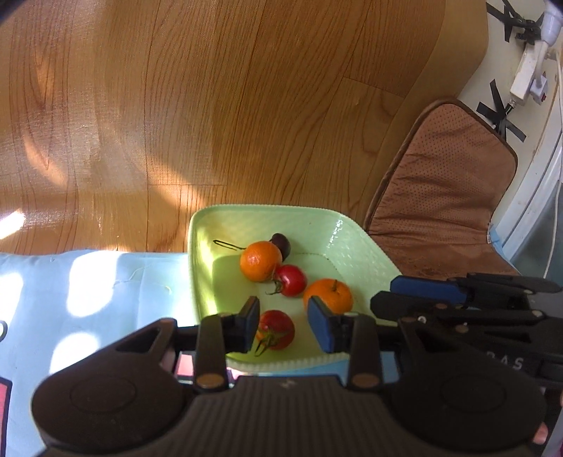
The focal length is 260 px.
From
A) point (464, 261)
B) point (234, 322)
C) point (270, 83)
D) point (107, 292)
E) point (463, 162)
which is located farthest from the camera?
point (464, 261)

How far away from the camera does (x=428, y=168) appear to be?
31.5 cm

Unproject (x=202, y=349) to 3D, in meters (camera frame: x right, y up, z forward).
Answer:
(-0.027, -0.034, 0.074)

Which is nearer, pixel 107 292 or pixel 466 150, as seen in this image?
pixel 107 292

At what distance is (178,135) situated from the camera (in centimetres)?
22.3

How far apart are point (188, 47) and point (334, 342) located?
238 mm

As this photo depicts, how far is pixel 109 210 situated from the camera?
0.243 m

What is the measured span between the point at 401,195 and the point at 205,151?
259 mm

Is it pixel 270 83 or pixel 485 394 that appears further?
pixel 270 83

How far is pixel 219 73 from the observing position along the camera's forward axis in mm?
189

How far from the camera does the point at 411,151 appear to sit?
0.294 meters

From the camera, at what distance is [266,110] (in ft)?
0.753

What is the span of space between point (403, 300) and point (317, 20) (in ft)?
0.766

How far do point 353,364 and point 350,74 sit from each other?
0.252m

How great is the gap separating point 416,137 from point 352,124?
0.296 ft

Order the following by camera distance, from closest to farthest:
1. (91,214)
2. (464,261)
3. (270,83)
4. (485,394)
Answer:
(485,394) < (270,83) < (91,214) < (464,261)

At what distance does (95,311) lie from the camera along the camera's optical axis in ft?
0.551

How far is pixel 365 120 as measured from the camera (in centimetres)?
26.5

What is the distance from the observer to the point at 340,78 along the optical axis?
8.54 inches

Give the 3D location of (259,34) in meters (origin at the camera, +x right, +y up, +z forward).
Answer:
(-0.023, 0.175, 0.169)

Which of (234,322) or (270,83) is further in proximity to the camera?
(270,83)

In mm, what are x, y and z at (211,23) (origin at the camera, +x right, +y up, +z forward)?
(-63, 180, 153)

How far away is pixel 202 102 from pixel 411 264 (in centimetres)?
30.9
